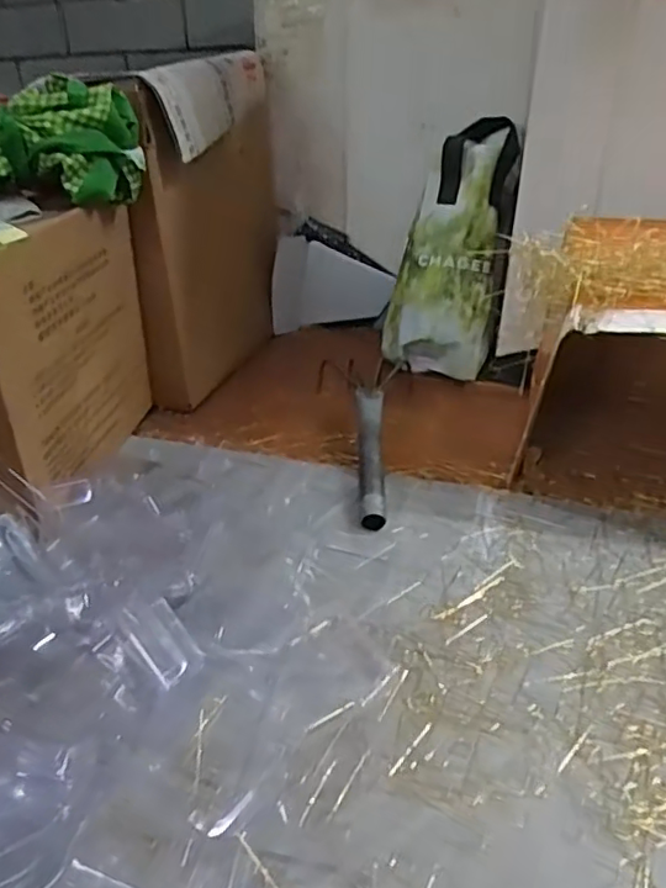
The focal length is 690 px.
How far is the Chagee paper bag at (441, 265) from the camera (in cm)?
86.6
